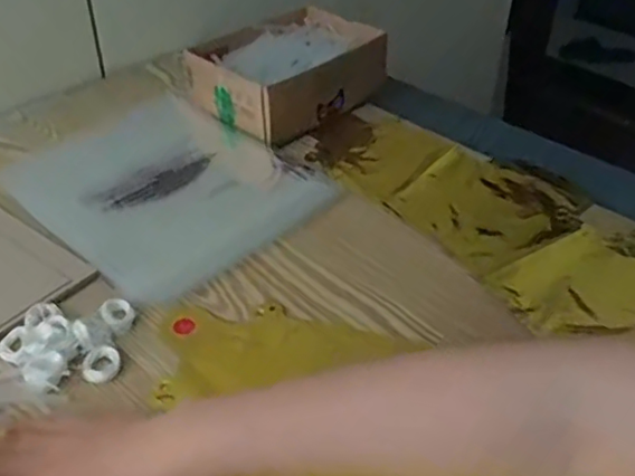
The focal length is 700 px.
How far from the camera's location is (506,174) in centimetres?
68.9

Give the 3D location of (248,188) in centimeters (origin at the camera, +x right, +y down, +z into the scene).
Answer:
(-6.3, -4.6, 64.3)

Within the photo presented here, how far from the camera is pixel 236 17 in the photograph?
1307mm

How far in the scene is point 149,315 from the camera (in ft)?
1.715

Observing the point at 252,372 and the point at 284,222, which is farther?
the point at 284,222

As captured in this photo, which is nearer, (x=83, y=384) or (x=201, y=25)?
(x=83, y=384)

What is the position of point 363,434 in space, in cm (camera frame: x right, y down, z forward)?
(2.2, 9.5, 33.8)

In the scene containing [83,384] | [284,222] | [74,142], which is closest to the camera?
[83,384]

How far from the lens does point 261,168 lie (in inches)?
26.13

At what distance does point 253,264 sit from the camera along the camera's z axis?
1.857 feet

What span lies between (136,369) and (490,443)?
0.847 ft

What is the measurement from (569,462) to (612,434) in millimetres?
24

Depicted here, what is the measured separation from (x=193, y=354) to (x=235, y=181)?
208 millimetres

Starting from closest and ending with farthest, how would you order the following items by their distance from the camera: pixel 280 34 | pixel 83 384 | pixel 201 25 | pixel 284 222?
pixel 83 384
pixel 284 222
pixel 280 34
pixel 201 25

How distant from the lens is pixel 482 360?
12.47 inches

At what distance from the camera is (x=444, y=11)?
137.9 cm

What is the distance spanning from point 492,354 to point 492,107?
1145 millimetres

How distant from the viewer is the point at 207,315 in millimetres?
522

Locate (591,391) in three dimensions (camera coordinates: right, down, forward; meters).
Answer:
(0.117, 0.065, 0.297)

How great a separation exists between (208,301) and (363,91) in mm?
320

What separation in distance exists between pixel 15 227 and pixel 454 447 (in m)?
0.430

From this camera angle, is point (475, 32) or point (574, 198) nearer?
point (574, 198)

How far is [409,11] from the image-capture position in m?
1.342
